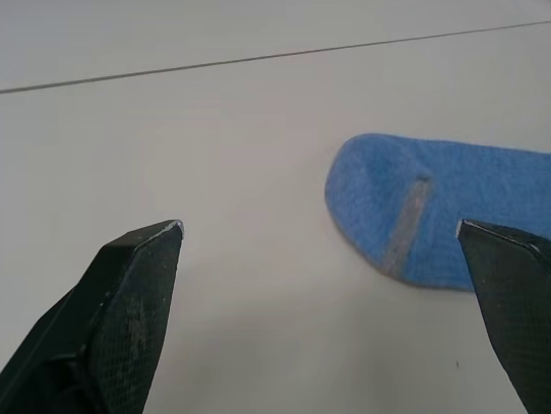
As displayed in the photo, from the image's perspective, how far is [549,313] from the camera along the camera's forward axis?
0.218ft

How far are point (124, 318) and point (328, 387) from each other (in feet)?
0.20

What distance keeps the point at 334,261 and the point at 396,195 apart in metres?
0.04

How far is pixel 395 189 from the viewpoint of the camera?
159mm

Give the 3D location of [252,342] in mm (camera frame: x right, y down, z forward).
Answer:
(-6, 38, 113)

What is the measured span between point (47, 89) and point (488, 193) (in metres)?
0.21

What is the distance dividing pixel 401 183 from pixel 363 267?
39 mm

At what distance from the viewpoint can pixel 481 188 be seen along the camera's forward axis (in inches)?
6.56

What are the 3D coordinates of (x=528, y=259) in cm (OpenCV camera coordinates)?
(4.6, 1.0, 7.2)

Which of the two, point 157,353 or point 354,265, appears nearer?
point 157,353

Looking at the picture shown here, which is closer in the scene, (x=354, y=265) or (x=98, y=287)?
(x=98, y=287)

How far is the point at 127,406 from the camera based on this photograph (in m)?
0.07

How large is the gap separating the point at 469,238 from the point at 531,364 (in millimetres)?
32

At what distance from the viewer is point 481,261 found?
0.09 metres

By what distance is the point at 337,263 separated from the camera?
14.6 centimetres

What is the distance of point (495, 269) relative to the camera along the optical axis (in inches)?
3.30

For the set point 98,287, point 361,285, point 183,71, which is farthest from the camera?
point 183,71

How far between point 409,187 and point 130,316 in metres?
0.12

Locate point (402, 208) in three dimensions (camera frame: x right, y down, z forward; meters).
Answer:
(0.049, 0.000, 0.155)

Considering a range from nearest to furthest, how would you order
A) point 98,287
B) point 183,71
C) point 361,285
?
point 98,287 < point 361,285 < point 183,71

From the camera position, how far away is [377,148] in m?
0.17

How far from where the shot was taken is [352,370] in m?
0.11

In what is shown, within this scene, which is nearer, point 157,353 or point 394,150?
point 157,353
